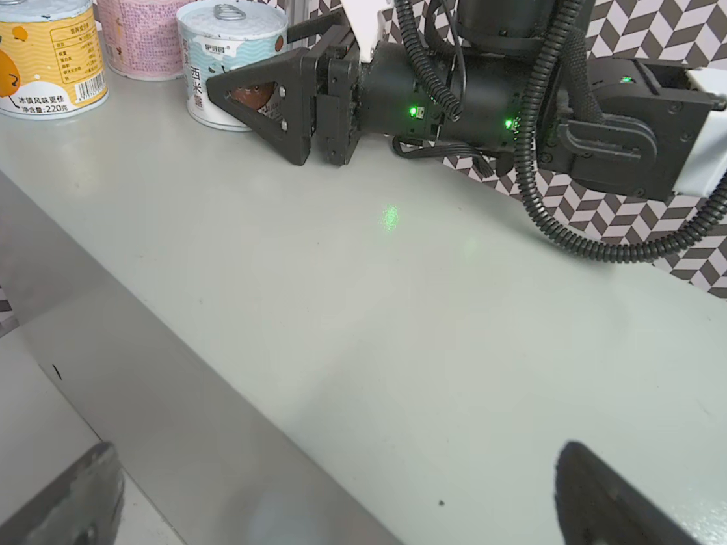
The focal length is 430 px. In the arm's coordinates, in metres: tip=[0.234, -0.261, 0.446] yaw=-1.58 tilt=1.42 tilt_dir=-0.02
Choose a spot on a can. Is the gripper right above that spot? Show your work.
Can: pixel (233, 58)
Spot straight below the gripper: below the image
Gap right in the image ≈ -0.060 m
Gap up in the image ≈ 0.243 m
Image right, in the arm's axes = (cos(yaw), sin(yaw)) = (cos(-1.58), sin(-1.58)) = (-0.009, -1.000)
Image up, in the arm's axes = (-sin(yaw), cos(yaw)) = (1.000, -0.009)
Move = gap right · image right + gap up · image up = -0.060 · (-0.009, -1.000) + 0.243 · (1.000, -0.009) = (0.244, 0.058) m
Target = tip + move = (0.234, -0.261) + (0.244, 0.058) = (0.478, -0.203) m
Distance to move = √(0.244² + 0.058²) = 0.251 m
Lined up (within 0.02 m)? 0.251 ≥ 0.02, so no
